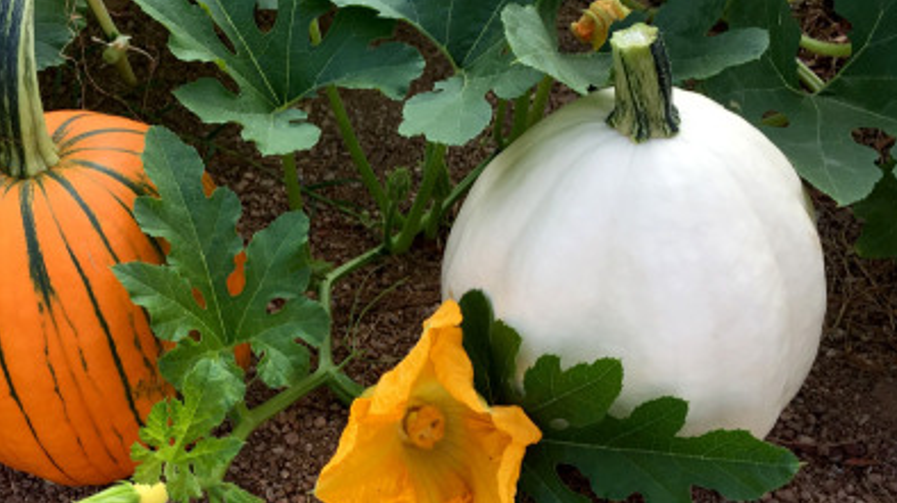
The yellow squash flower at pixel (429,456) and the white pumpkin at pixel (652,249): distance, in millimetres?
168 mm
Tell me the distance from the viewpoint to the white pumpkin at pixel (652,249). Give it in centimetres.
99.5 cm
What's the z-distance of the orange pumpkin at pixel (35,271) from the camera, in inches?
40.9 in
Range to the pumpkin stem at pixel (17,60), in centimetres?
104.0 cm
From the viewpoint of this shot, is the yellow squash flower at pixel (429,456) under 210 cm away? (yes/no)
yes
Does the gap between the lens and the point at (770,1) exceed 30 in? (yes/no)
yes
